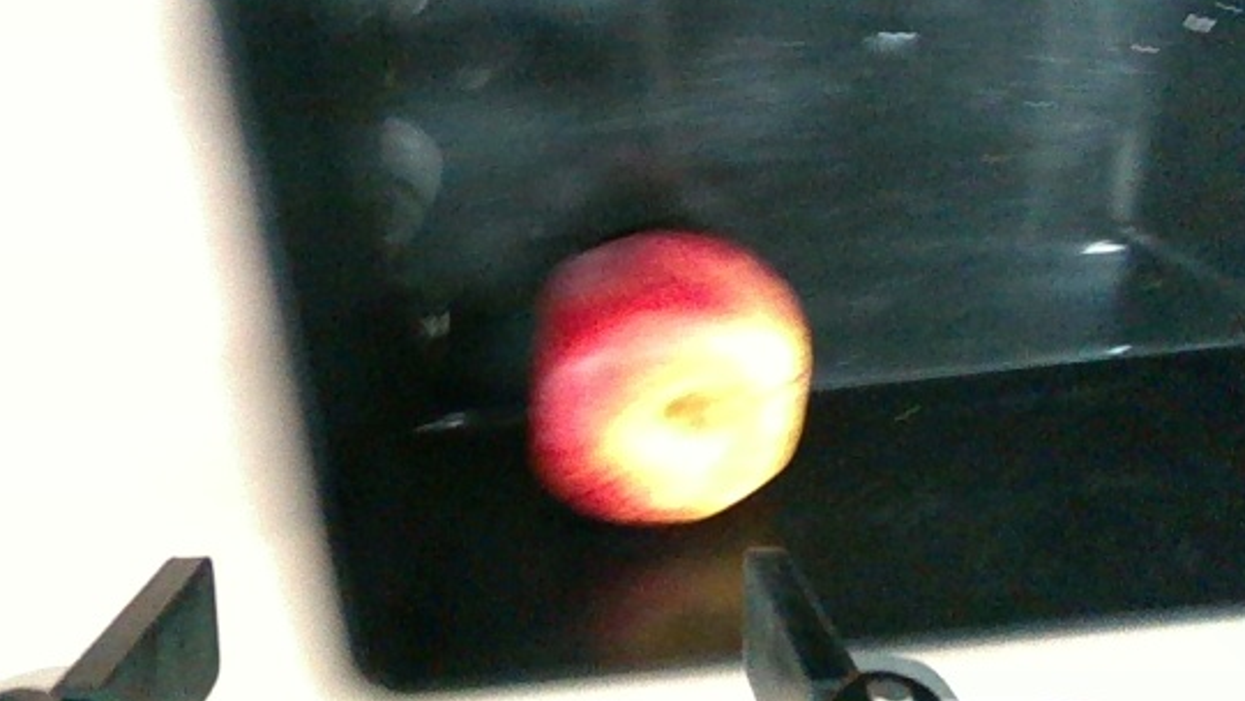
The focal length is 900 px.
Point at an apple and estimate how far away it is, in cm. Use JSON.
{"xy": [676, 377], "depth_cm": 21.5}
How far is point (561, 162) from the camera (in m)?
0.263
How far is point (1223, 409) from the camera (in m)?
0.270
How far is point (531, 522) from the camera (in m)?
0.246
